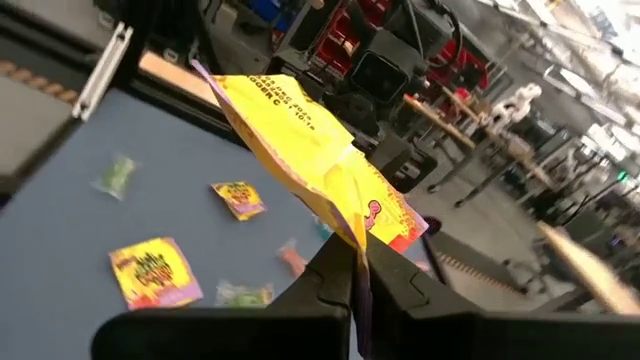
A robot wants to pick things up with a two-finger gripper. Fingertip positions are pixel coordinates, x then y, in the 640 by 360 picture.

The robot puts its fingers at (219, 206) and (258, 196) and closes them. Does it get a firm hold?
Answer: Yes

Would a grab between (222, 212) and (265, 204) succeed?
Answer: Yes

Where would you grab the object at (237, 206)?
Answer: [[223, 182], [248, 223]]

